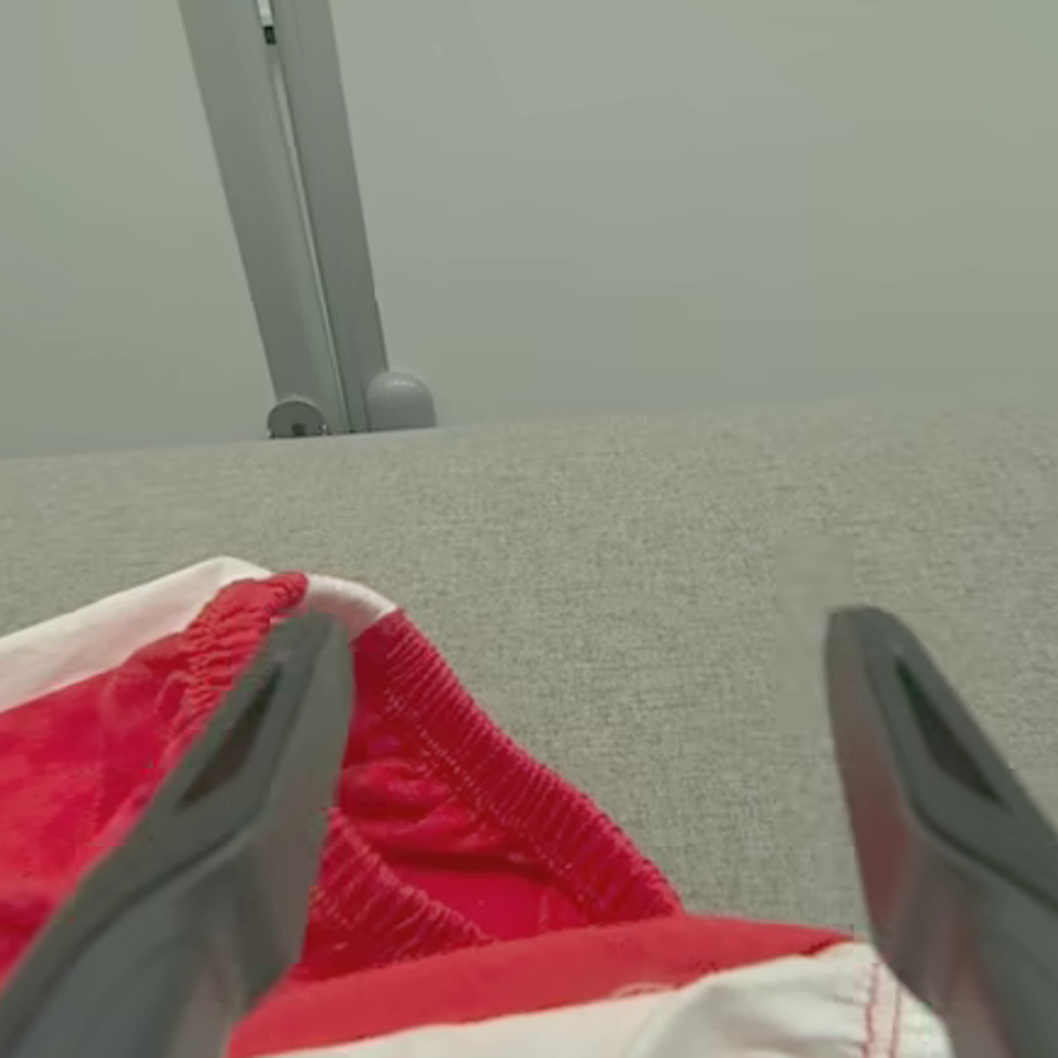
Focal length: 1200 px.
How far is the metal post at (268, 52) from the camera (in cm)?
60.4
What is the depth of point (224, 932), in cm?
7.9
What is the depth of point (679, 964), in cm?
16.5
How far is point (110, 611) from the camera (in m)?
0.250
